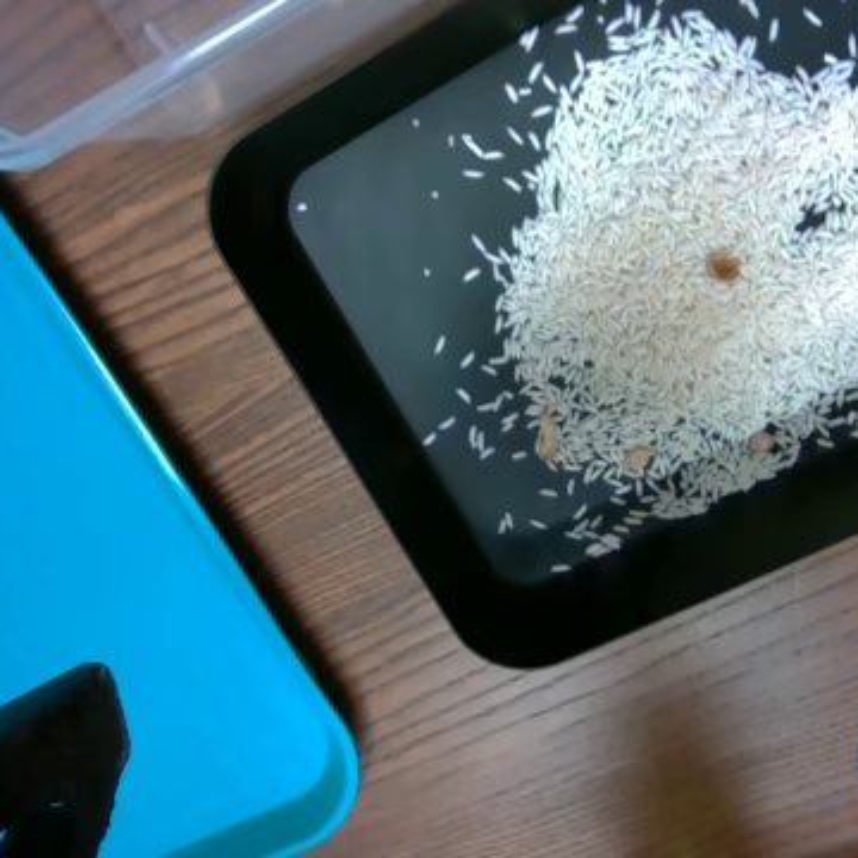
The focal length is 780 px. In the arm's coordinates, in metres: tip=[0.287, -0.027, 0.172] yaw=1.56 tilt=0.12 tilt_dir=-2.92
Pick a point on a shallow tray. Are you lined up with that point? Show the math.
Shallow tray: at (334, 227)
Where the gripper would land: (507, 368)
Gap right in the image ≈ -0.059 m
Gap up in the image ≈ 0.046 m
Image right, in the arm's axes = (cos(yaw), sin(yaw)) = (cos(1.56), sin(1.56)) = (0.011, 1.000)
Image up, in the arm's axes = (-sin(yaw), cos(yaw)) = (-1.000, 0.011)
Move = gap right · image right + gap up · image up = -0.059 · (0.011, 1.000) + 0.046 · (-1.000, 0.011) = (-0.047, -0.058) m
Goal = tip + move = (0.287, -0.027) + (-0.047, -0.058) = (0.240, -0.085) m
Distance to move = √((-0.047)² + (-0.058)²) = 0.075 m
Lined up (within 0.02 m)? 0.075 ≥ 0.02, so no
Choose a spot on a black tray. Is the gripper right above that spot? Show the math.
Black tray: at (530, 618)
Where the gripper would land: (507, 368)
Gap right in the image ≈ 0.009 m
Gap up in the image ≈ -0.092 m
Image right, in the arm's axes = (cos(yaw), sin(yaw)) = (cos(1.56), sin(1.56)) = (0.011, 1.000)
Image up, in the arm's axes = (-sin(yaw), cos(yaw)) = (-1.000, 0.011)
Move = gap right · image right + gap up · image up = 0.009 · (0.011, 1.000) + (-0.092) · (-1.000, 0.011) = (0.092, 0.008) m
Goal = tip + move = (0.287, -0.027) + (0.092, 0.008) = (0.379, -0.019) m
Distance to move = √(0.092² + 0.008²) = 0.092 m
Lined up (within 0.02 m)? 0.092 ≥ 0.02, so no
